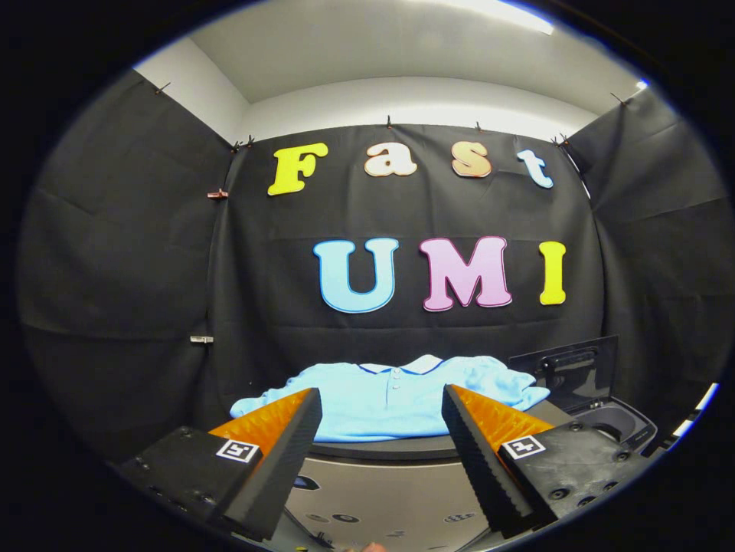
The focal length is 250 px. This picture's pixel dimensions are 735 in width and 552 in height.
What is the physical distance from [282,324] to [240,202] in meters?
0.68

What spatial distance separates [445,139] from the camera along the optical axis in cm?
105.1

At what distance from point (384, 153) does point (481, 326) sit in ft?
3.16

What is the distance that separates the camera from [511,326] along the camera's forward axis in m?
0.85

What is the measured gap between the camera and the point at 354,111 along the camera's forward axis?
1136 millimetres

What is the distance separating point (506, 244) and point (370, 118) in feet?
3.38

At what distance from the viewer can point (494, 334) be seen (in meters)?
0.85

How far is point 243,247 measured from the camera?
992 mm

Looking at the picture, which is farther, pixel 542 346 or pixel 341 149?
pixel 341 149

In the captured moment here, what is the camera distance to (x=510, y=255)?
35.81 inches

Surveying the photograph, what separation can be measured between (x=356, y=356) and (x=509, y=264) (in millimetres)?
739

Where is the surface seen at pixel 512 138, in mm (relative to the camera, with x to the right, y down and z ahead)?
(807, -920, 1044)

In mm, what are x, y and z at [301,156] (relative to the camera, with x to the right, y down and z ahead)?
(-329, -671, 1065)

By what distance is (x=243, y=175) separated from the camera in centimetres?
105.8

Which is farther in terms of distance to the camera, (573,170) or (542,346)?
(573,170)

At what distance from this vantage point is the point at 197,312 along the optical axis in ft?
2.86
